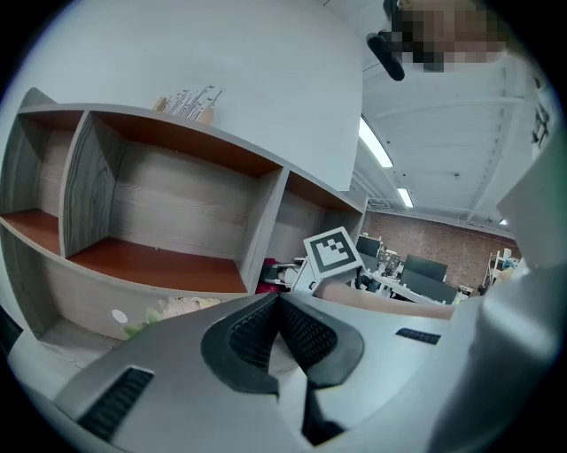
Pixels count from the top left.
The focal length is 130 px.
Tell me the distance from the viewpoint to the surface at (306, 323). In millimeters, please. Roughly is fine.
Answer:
72
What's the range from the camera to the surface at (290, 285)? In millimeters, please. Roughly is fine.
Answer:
191
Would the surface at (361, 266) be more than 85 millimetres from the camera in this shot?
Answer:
yes
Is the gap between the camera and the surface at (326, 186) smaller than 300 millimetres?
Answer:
yes
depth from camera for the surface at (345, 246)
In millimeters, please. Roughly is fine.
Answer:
173
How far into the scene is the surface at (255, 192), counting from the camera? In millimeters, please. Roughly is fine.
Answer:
273
